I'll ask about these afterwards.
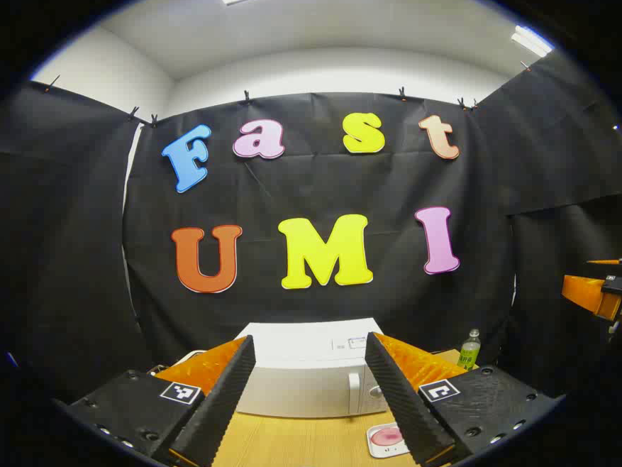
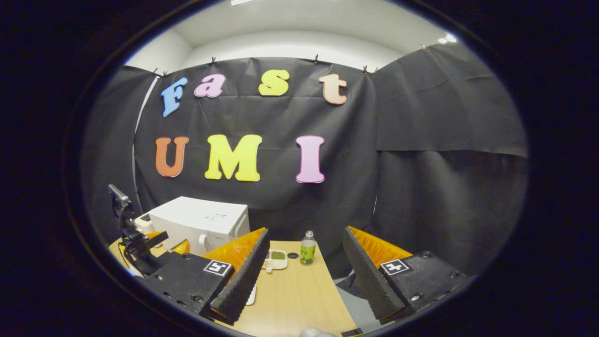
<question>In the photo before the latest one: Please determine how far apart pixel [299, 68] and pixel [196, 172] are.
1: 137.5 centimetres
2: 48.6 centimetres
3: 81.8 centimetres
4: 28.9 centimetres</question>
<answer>3: 81.8 centimetres</answer>
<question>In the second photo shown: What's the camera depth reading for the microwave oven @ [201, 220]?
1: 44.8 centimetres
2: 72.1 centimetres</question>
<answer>1: 44.8 centimetres</answer>
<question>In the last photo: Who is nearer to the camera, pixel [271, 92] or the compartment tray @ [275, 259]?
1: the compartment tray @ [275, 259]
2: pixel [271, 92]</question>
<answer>1: the compartment tray @ [275, 259]</answer>
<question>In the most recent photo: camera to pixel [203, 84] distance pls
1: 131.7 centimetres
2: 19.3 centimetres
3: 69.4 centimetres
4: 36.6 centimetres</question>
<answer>3: 69.4 centimetres</answer>
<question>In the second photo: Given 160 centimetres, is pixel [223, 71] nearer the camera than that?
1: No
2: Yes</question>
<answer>2: Yes</answer>
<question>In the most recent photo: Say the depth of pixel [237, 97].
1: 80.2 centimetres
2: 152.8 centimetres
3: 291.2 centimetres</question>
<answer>1: 80.2 centimetres</answer>
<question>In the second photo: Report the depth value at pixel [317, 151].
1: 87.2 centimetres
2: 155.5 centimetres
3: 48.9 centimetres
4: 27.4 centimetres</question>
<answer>1: 87.2 centimetres</answer>
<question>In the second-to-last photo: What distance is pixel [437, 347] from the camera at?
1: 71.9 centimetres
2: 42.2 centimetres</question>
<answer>1: 71.9 centimetres</answer>
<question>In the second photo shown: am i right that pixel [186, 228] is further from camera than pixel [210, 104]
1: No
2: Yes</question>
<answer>1: No</answer>
